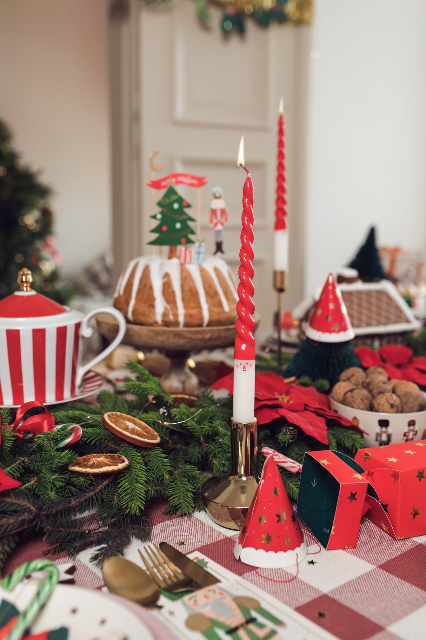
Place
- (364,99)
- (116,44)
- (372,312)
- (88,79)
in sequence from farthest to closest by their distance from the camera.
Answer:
(88,79) → (364,99) → (116,44) → (372,312)

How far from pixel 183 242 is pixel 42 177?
164 inches

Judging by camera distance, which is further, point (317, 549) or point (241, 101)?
point (241, 101)

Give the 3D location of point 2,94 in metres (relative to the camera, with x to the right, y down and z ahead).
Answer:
(-1.77, -1.90, 4.31)

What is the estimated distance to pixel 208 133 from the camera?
100 inches

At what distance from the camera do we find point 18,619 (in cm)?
35

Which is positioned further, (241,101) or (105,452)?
(241,101)

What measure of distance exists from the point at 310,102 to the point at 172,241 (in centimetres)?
223

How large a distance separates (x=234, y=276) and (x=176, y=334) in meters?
1.50

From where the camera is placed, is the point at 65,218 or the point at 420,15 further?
the point at 65,218

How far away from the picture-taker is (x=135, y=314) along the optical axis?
0.93 meters

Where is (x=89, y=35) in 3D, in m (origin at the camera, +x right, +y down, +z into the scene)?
(-1.14, -2.63, 4.74)

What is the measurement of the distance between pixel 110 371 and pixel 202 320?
1.09ft

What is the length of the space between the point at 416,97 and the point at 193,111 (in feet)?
5.71

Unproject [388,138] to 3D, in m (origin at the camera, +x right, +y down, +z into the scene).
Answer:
(1.13, -1.17, 3.29)

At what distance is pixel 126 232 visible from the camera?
2600mm

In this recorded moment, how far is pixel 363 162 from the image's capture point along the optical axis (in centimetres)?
319

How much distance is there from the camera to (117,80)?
255 centimetres

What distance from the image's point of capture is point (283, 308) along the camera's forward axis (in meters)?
2.94

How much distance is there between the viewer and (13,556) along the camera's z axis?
503 millimetres

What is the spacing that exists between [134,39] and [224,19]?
467mm

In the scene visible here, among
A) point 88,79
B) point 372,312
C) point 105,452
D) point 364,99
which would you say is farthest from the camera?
point 88,79

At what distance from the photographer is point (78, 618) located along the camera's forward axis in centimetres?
38
